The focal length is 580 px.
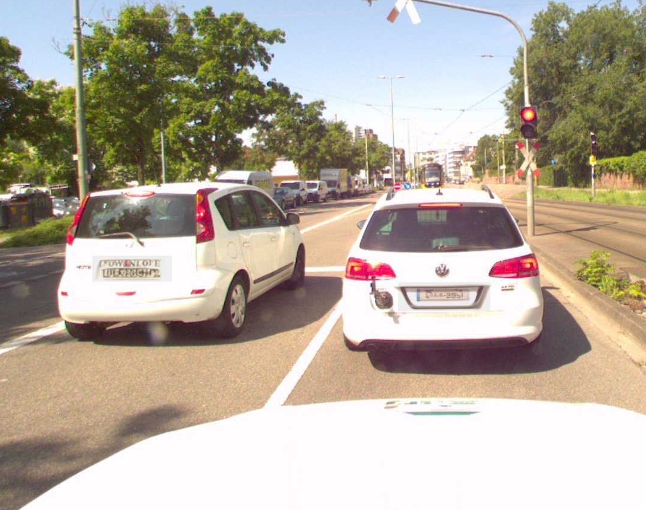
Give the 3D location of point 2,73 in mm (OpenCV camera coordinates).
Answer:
(-12372, -7285, 25060)

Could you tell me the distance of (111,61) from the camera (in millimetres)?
23992

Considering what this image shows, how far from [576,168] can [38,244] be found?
145ft

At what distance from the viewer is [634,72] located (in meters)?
49.2

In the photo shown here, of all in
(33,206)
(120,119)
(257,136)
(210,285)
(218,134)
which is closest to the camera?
(210,285)

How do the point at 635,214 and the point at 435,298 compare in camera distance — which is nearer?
the point at 435,298

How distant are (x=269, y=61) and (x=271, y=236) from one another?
30.1 meters

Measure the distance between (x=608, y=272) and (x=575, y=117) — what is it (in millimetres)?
47446

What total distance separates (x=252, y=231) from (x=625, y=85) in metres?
49.0

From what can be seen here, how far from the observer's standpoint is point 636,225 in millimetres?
13987

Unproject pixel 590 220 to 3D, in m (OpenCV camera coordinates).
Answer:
(7.97, -0.95, 16.25)

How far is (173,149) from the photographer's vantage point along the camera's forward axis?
36776mm

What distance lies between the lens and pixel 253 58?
35622 millimetres

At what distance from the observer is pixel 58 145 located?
6487 cm

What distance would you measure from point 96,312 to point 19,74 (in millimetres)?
22752

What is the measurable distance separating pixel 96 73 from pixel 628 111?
40.7 m

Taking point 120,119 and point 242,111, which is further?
point 242,111

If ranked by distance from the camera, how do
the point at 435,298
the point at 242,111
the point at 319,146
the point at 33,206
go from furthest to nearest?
the point at 319,146
the point at 242,111
the point at 33,206
the point at 435,298

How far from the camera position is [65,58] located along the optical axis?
25785mm

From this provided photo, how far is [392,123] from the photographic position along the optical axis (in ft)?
157

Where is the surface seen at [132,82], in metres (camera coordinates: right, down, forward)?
(-7.89, -7.42, 26.15)

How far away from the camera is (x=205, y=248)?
582cm

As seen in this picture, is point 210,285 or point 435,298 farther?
point 210,285
